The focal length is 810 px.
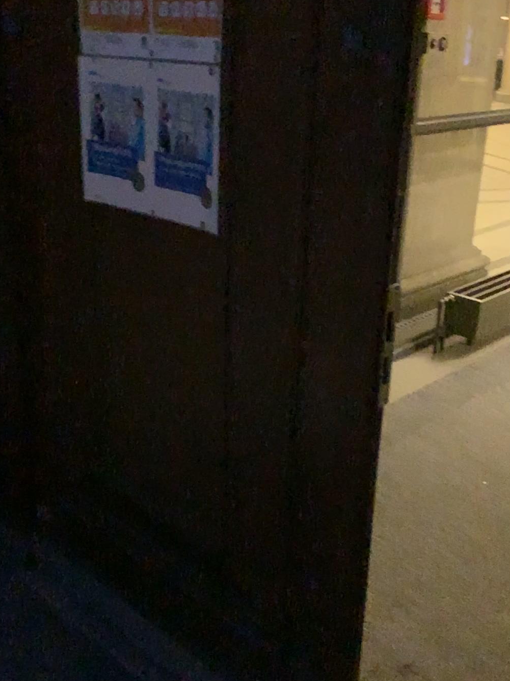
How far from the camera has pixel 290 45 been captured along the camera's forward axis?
1.30 m

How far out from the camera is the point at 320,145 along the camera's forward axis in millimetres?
1313

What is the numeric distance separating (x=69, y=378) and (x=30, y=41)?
31.7 inches

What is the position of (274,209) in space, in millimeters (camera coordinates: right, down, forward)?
(35, -226, 1405)

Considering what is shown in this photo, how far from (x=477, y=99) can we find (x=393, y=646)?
3.32m

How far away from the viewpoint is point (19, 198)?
6.60 feet

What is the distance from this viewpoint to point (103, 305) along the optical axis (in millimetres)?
1860

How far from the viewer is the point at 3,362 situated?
2.22 metres

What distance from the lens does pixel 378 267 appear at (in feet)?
4.22

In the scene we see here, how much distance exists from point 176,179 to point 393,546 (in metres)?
1.54

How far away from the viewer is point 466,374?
3.94 metres

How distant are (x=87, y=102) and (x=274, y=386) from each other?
2.43 ft

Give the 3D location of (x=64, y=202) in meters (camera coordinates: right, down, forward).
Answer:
(-0.44, -0.32, 1.86)

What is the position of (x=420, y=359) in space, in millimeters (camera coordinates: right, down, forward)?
(833, 94, 4109)

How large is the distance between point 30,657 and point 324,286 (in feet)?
4.20

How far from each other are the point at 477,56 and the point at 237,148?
361cm

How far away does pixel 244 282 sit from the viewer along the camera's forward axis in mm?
1508

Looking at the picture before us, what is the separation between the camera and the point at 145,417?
73.0 inches
